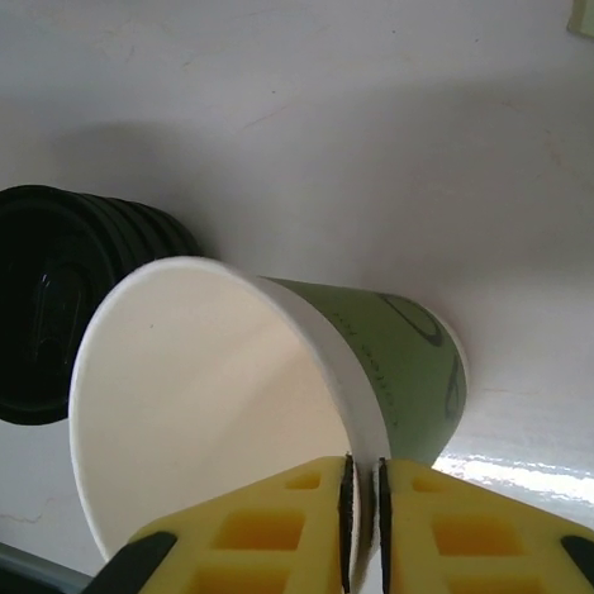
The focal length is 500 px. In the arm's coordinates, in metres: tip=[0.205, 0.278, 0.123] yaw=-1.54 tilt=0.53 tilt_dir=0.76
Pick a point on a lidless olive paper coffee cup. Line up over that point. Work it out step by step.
Lidless olive paper coffee cup: at (219, 376)
Going straight down, the gripper lands at: (366, 481)
Gap right in the picture ~ -0.066 m
Gap up in the picture ~ 0.005 m
Picture right, in the arm's axes = (cos(yaw), sin(yaw)) = (cos(-1.54), sin(-1.54)) = (0.031, -1.000)
Picture up, in the arm's axes = (-sin(yaw), cos(yaw)) = (1.000, 0.031)
Move = gap right * picture right + gap up * picture up = -0.066 * (0.031, -1.000) + 0.005 * (1.000, 0.031) = (0.003, 0.066) m
Goal = tip + move = (0.205, 0.278) + (0.003, 0.066) = (0.208, 0.344) m
Distance to move = sqrt(0.003**2 + 0.066**2) = 0.066 m
Already lined up (within 0.02 m)? 0.066 >= 0.02, so no
